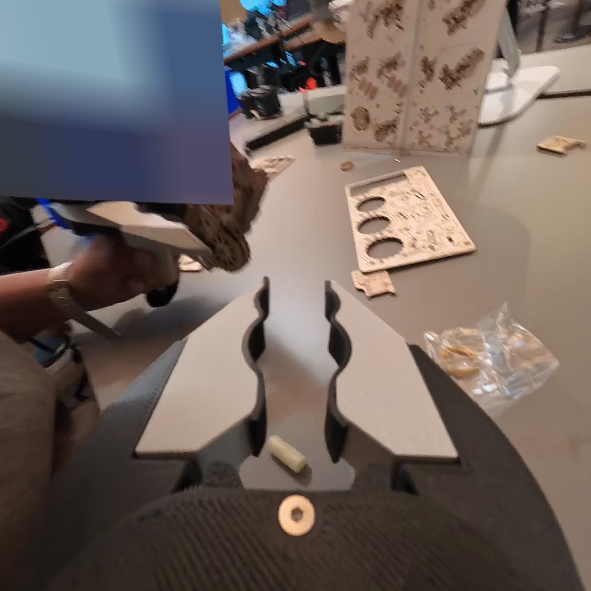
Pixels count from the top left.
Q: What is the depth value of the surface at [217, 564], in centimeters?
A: about 4.3cm
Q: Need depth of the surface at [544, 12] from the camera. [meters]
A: about 2.216m
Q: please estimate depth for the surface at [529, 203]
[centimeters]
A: about 25.5cm
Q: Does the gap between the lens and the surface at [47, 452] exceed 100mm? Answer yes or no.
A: yes
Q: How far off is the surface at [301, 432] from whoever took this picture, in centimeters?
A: about 18.1cm
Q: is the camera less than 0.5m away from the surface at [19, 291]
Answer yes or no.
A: yes
